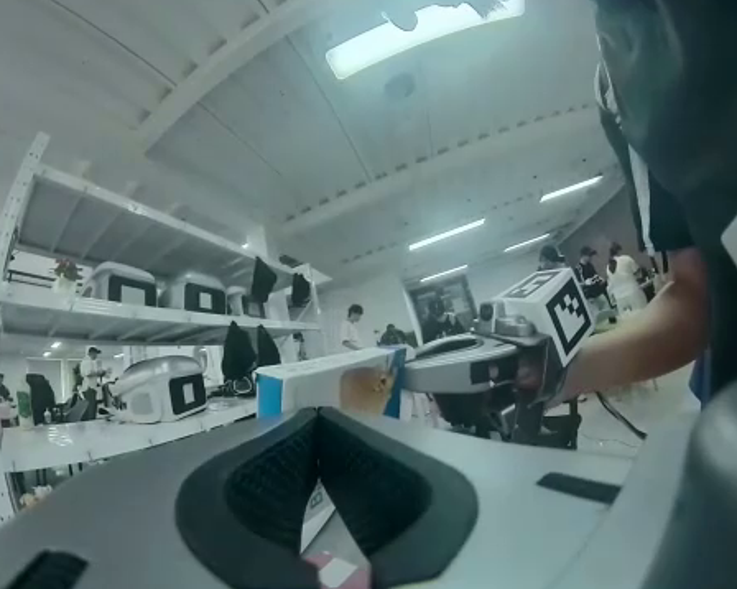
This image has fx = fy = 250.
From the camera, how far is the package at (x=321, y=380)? I'd say 11.6 centimeters.
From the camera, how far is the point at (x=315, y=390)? I'd say 11.3 centimeters.
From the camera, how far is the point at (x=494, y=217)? I'd say 460.9 centimeters.
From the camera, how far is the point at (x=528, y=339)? I'd say 20.6 centimeters.
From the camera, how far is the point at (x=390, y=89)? I'd say 153.7 centimeters.
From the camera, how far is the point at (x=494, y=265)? I'd say 624.9 centimeters.
